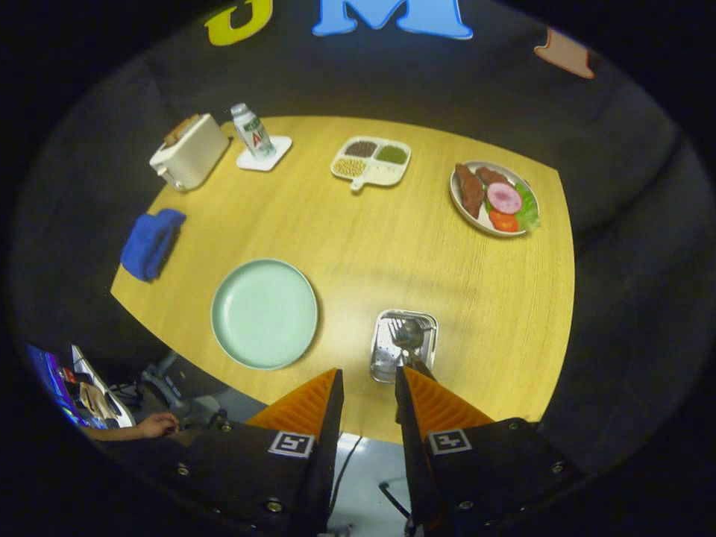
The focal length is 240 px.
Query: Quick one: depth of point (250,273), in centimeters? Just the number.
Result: 42.0
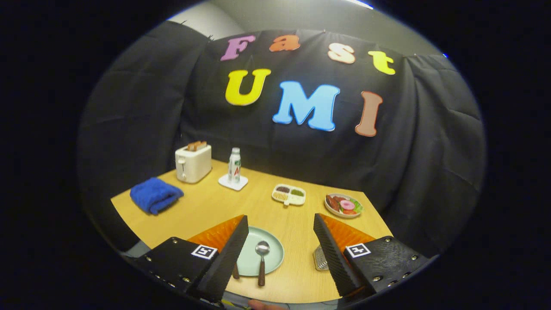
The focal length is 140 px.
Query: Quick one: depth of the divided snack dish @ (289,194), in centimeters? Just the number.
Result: 66.1
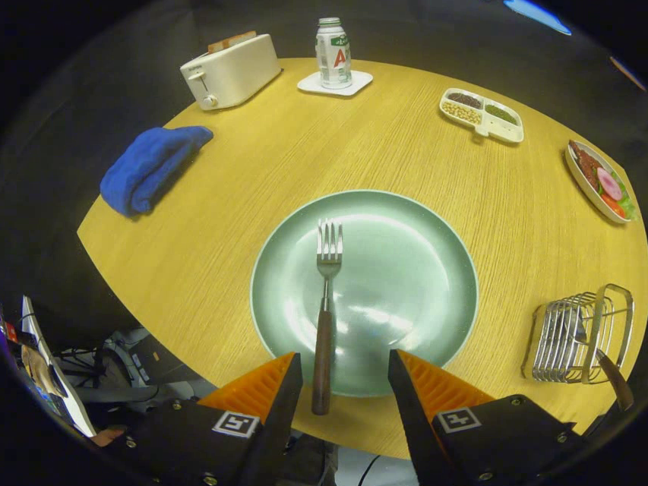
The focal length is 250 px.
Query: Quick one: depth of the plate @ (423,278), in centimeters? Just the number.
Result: 22.1
